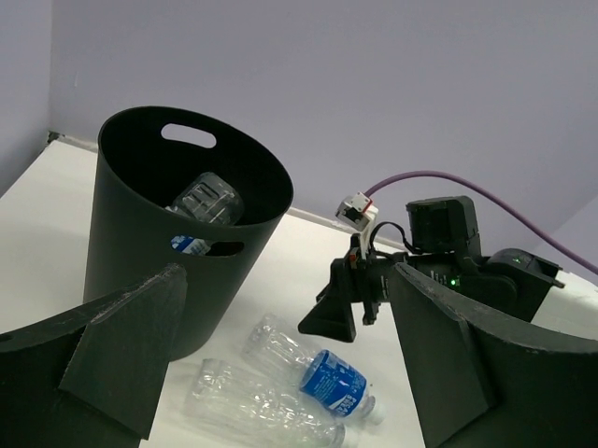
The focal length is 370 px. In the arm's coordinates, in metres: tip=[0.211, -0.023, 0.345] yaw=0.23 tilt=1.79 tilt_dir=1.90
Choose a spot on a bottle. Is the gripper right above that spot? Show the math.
Bottle: pixel (287, 357)
Where the gripper would land: below the image
Error right in the image ≈ 0.141 m
Error up in the image ≈ 0.202 m
Image right, in the arm's axes = (cos(yaw), sin(yaw)) = (cos(0.23), sin(0.23)) = (0.974, 0.228)
Image up, in the arm's axes = (-sin(yaw), cos(yaw)) = (-0.228, 0.974)
Move = error right × image right + error up × image up = 0.141 × (0.974, 0.228) + 0.202 × (-0.228, 0.974) = (0.091, 0.229) m
Goal = tip + move = (0.211, -0.023) + (0.091, 0.229) = (0.302, 0.206) m
Distance to move = √(0.091² + 0.229²) = 0.246 m
Lined up (within 0.02 m)? 0.246 ≥ 0.02, so no
